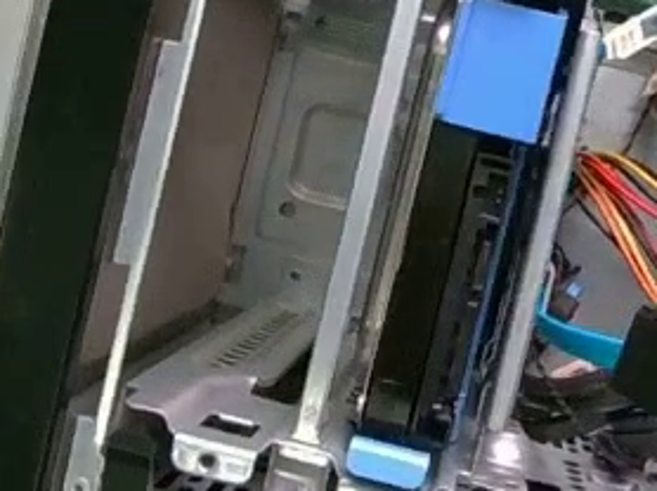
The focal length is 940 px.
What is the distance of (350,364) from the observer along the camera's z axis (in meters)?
0.206

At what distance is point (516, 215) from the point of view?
0.194 m

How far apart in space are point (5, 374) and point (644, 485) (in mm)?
189

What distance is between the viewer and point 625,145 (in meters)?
0.325

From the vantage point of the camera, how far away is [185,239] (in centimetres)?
28.8

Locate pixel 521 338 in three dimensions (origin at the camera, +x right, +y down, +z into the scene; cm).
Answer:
(4.1, 2.0, 19.9)

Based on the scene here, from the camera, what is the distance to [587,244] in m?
0.336

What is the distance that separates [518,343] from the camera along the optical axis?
0.199 meters

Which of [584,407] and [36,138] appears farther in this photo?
[584,407]

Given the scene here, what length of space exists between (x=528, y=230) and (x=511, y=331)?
0.022 meters

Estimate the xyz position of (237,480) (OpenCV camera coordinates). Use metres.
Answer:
(-0.018, 0.048, 0.199)

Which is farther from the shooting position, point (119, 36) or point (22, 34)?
point (22, 34)

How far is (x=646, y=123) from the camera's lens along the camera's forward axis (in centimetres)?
32.2

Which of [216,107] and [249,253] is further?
[249,253]

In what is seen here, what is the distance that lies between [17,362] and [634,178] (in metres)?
0.178

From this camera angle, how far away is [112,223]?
0.613ft

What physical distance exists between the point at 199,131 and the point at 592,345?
129 millimetres
